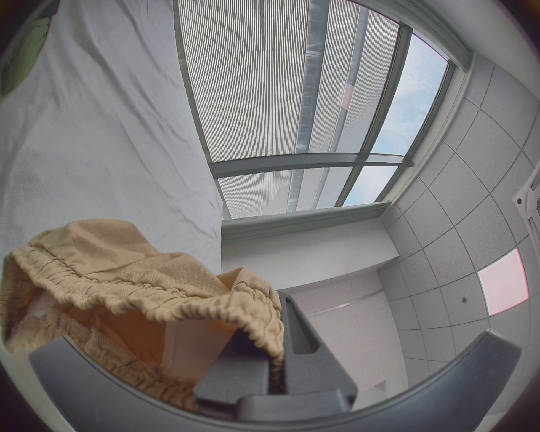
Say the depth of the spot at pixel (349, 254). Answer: The spot at pixel (349, 254) has a depth from the camera of 2.13 m.
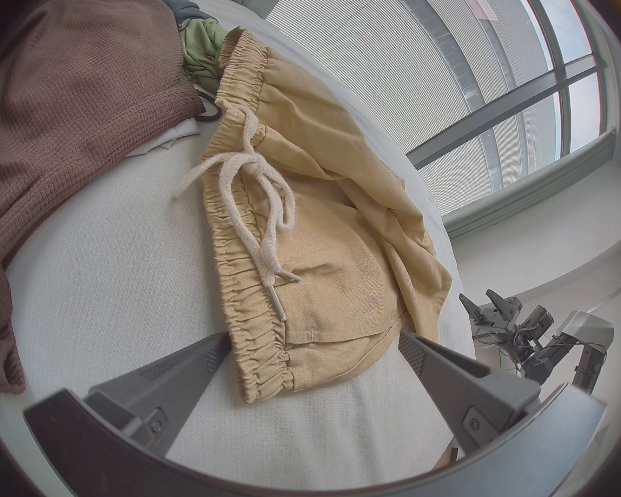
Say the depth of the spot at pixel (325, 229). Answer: The spot at pixel (325, 229) has a depth from the camera of 0.16 m.
